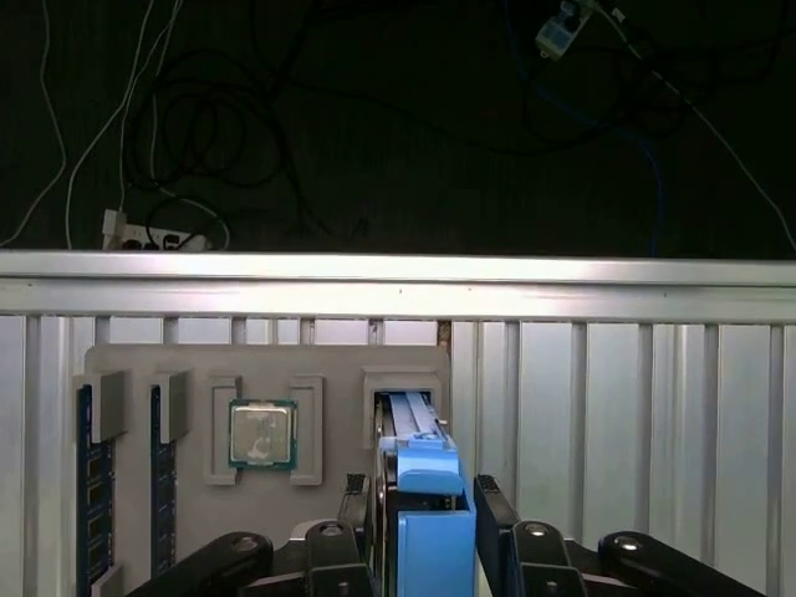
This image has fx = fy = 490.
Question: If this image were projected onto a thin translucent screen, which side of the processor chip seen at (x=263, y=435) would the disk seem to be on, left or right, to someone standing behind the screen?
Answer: left

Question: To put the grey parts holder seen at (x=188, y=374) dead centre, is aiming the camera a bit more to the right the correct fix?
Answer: no

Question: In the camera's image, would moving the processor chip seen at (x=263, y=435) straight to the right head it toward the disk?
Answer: yes

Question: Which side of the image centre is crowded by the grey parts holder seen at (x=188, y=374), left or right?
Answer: left

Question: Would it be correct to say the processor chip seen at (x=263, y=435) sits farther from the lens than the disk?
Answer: yes

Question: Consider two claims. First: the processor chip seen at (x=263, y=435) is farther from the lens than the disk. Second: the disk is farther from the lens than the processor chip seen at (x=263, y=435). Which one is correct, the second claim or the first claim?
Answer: the first claim

